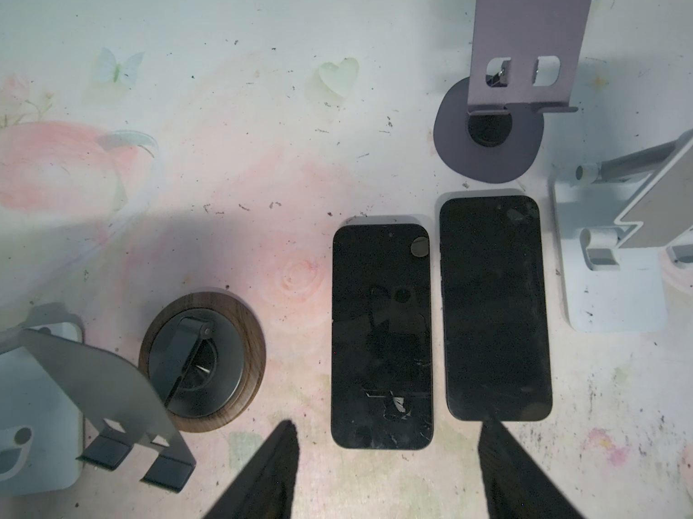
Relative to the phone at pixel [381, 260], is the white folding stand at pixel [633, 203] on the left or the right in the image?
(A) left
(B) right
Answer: B
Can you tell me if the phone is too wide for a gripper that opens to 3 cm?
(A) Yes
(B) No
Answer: A
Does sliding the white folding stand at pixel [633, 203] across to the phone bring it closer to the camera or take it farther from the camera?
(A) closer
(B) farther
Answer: B
